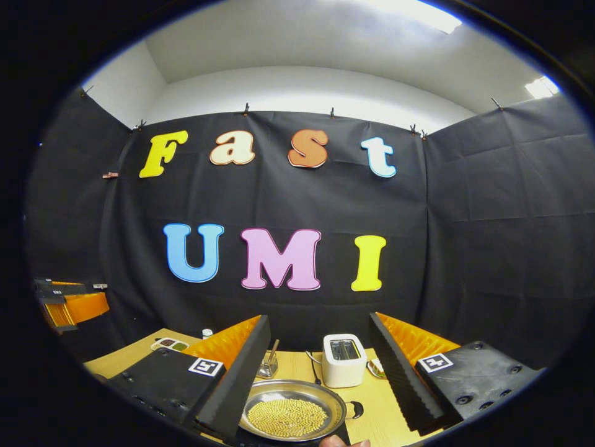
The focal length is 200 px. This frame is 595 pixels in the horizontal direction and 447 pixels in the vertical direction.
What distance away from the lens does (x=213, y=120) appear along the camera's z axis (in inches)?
41.52

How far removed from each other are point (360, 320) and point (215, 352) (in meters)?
1.01

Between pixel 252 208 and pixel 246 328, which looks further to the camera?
pixel 252 208

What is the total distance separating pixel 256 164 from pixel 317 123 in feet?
1.64

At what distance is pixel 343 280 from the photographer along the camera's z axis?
0.92m

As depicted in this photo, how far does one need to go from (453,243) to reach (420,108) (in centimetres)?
208.3

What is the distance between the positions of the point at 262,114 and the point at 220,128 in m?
0.28

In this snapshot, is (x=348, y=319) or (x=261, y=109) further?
(x=261, y=109)

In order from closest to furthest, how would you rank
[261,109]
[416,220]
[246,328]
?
[246,328] → [416,220] → [261,109]

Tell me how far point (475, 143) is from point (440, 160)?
291 millimetres

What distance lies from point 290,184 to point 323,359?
89.5 centimetres

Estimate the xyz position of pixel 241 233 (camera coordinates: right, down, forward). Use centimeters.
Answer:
(-27.2, 5.5, 94.1)

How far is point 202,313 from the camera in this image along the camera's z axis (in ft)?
2.80

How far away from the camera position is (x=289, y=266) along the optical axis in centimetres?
92.4

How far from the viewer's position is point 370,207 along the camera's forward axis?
99.7 cm

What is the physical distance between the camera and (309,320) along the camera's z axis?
87.7 cm

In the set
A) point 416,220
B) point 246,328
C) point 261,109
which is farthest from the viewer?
point 261,109

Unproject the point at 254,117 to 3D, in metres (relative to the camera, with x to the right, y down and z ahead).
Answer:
(-0.291, -0.761, 1.093)

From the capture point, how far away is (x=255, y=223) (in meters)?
0.96

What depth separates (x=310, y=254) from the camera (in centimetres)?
93.8

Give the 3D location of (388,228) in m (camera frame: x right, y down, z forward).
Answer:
(0.482, 0.030, 0.979)

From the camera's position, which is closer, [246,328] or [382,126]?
[246,328]

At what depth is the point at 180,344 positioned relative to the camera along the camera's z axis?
0.64 meters
